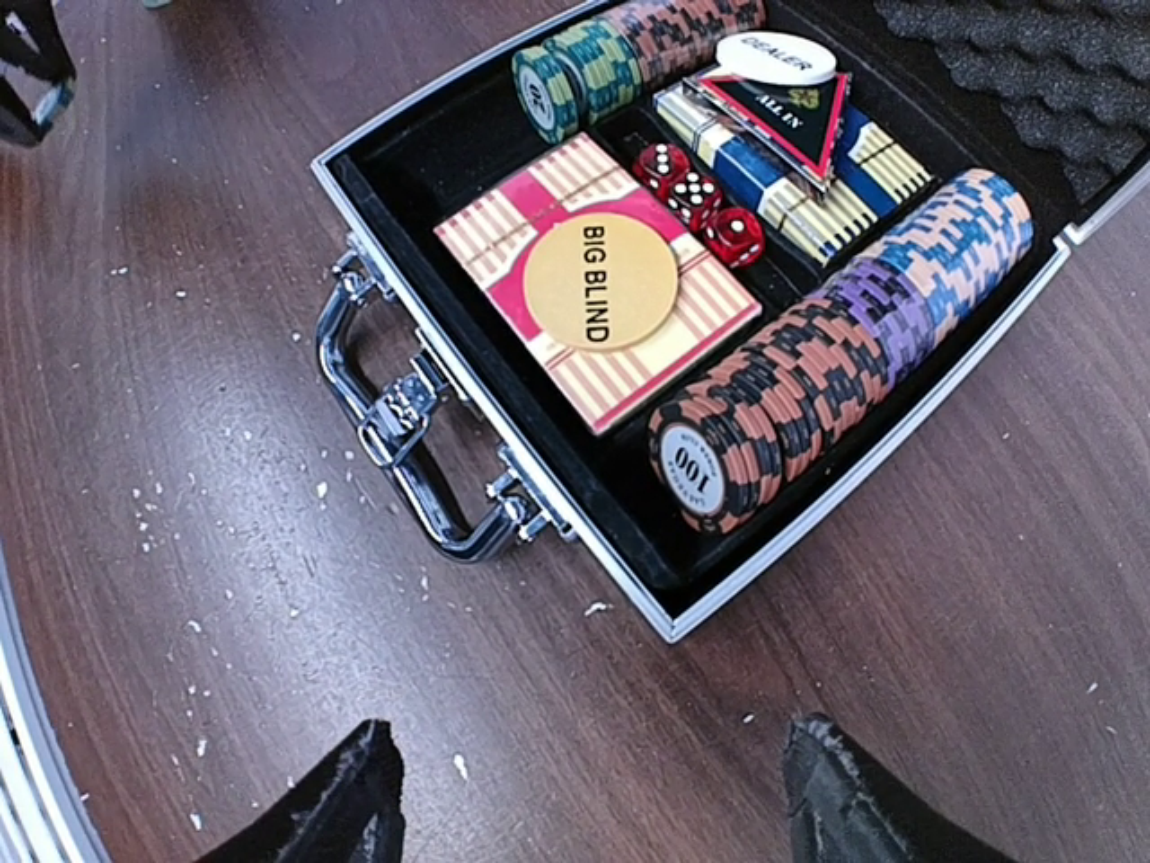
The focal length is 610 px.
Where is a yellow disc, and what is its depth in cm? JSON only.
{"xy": [601, 277], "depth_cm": 18.1}
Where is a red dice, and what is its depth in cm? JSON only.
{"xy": [732, 234], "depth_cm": 19.8}
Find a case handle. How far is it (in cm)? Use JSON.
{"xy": [392, 421], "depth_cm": 17.9}
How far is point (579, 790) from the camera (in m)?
0.169
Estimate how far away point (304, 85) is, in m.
0.254
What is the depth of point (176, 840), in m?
0.164
